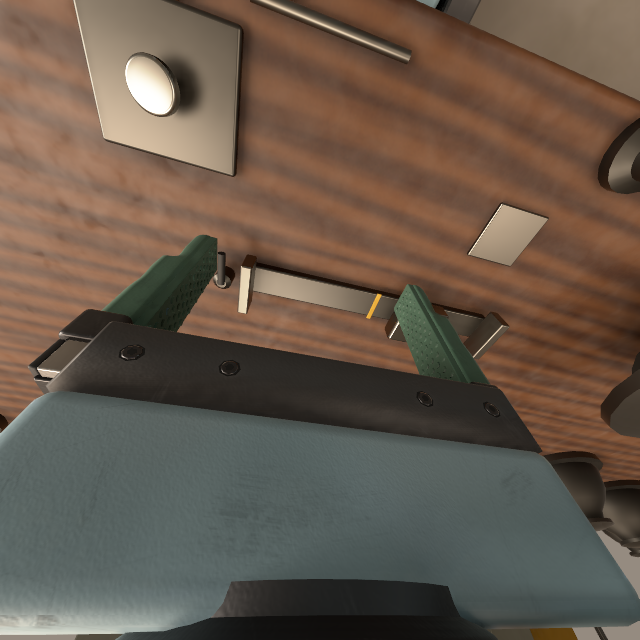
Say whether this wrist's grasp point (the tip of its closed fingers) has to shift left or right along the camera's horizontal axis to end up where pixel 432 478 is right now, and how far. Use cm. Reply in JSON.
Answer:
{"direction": "right", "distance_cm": 2.6}

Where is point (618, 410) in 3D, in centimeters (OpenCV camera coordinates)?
(55.3, 16.8, 46.9)

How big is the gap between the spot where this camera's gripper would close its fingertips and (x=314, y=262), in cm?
31.6

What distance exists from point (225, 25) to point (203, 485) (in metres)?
0.418

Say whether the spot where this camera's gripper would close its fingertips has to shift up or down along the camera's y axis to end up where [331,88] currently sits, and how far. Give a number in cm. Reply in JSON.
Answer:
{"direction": "up", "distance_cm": 25.9}

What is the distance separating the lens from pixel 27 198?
386mm

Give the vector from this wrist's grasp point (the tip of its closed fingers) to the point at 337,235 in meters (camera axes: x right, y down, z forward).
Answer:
(0.033, -0.117, 0.276)

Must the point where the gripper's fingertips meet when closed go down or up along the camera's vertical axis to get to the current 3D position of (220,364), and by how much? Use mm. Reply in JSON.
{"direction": "down", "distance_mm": 36}

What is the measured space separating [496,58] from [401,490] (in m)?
0.461

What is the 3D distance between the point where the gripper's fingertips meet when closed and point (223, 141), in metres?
0.303

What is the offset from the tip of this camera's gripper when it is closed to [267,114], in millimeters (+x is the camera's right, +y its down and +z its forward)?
(-64, -239, 176)

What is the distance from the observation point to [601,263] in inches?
18.22

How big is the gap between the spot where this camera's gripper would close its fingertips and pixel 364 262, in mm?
328

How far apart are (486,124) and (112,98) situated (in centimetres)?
47.1

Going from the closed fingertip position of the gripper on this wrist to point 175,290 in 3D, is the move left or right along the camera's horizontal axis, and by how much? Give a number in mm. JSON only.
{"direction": "left", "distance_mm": 51}

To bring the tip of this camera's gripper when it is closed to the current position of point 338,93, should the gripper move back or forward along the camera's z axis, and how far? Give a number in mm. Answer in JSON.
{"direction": "forward", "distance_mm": 164}

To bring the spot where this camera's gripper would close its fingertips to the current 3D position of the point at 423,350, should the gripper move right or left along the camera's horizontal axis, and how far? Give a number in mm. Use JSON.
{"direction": "right", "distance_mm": 54}

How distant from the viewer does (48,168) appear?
0.362 m

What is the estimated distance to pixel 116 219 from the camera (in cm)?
40.7

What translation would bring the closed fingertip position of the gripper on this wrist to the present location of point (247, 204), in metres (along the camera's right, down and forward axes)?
(-0.110, -0.154, 0.244)
